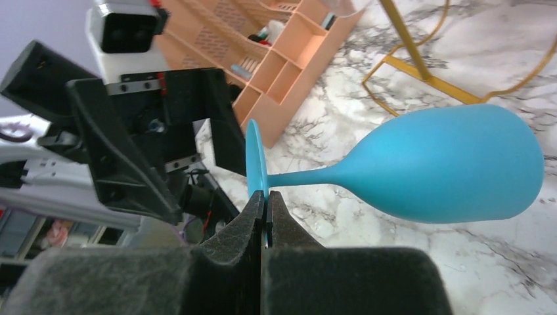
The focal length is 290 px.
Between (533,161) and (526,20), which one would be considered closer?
(533,161)

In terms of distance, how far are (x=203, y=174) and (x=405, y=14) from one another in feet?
1.767

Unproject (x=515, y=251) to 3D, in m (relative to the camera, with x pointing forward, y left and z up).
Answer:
(0.272, -0.228, -0.089)

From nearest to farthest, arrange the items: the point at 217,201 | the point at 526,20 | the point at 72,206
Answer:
the point at 526,20
the point at 217,201
the point at 72,206

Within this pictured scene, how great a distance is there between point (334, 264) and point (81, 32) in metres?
0.810

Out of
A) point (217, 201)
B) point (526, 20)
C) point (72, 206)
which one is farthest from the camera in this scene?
point (72, 206)

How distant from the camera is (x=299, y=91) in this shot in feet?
1.790

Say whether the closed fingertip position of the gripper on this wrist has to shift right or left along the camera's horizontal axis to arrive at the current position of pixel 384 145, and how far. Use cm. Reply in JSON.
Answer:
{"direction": "right", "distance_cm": 6.7}

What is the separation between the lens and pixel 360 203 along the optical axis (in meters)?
0.402

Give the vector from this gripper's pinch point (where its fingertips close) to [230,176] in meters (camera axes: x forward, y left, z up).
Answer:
(0.494, 0.107, -0.020)

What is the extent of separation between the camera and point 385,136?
17.2 cm

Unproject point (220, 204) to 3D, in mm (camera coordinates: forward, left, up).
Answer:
(613, 128, -97)

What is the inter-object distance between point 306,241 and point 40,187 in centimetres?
85.0

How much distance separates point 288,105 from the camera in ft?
1.790

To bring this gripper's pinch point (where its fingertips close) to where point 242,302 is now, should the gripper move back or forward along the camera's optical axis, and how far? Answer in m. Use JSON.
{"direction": "back", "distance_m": 0.091}

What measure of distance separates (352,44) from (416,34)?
4.64 inches

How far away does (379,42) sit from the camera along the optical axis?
1.588 ft

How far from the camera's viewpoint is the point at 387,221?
367mm

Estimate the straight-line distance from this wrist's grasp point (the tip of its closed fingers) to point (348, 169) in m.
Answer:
0.055

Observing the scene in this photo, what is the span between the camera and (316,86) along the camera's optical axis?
550 millimetres

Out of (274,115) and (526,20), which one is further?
(274,115)

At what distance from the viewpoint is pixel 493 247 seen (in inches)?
11.19

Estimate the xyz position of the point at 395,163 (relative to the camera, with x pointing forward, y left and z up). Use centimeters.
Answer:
(16.2, -6.6, -0.2)

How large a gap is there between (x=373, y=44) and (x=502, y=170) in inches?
15.76

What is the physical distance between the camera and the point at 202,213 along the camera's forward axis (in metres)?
0.615

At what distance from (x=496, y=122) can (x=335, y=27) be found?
42.5cm
